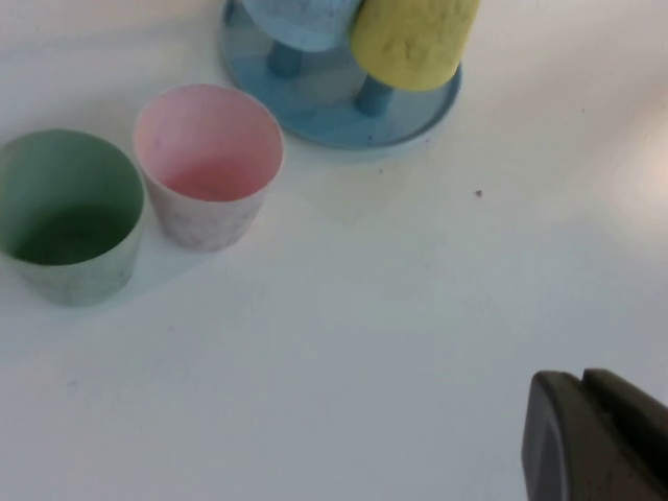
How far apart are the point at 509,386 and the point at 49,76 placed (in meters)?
0.383

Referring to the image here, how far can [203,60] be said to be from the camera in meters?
0.480

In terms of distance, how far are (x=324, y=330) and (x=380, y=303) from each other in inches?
1.76

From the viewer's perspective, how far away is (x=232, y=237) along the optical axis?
0.400 metres

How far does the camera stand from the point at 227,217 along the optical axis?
0.358m

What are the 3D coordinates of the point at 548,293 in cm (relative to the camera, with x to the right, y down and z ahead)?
(15.7, 2.5, 45.8)

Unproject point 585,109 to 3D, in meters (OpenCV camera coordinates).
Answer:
(0.217, -0.128, 0.544)

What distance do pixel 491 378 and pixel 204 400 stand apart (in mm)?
188

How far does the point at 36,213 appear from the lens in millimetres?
350

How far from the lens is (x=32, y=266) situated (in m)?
0.308

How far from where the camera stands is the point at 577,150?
522 mm

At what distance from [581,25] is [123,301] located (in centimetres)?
47.7

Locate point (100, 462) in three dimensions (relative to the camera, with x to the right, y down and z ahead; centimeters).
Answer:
(-12.8, 11.4, 35.3)

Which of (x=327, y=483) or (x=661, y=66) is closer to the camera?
(x=327, y=483)

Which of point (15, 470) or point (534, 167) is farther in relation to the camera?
point (534, 167)

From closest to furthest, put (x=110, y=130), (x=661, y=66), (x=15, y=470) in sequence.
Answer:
(x=15, y=470)
(x=110, y=130)
(x=661, y=66)

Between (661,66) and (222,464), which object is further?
(661,66)

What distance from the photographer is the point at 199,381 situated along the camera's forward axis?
1.249ft

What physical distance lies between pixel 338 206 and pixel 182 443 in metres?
0.191

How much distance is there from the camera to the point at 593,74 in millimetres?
564

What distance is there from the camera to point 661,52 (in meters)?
0.597

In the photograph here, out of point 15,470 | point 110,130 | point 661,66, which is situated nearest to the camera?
point 15,470

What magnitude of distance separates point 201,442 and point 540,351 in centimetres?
23.4
